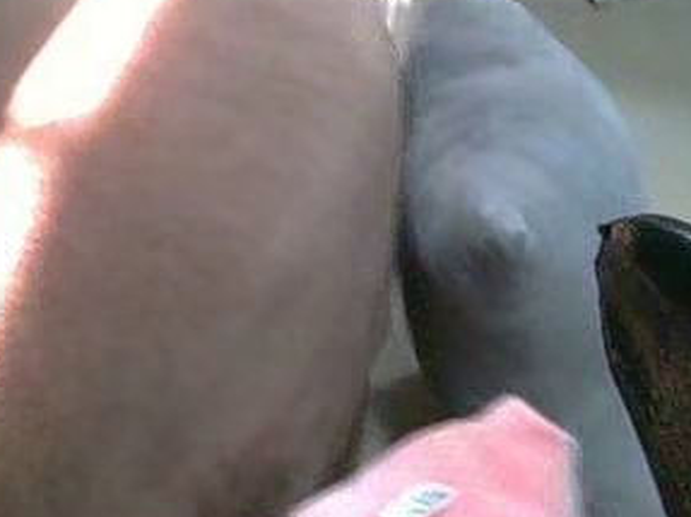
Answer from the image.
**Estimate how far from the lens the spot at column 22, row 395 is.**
37.3 cm.

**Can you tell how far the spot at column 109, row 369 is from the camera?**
39.2 cm.

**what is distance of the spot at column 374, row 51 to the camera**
61.2 cm.

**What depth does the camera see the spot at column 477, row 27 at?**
63.1 cm.

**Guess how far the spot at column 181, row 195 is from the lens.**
45.4 cm.

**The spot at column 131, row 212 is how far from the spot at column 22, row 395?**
10.2 cm.

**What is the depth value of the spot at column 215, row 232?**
44.8 cm.

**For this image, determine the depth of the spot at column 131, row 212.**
43.8 cm.

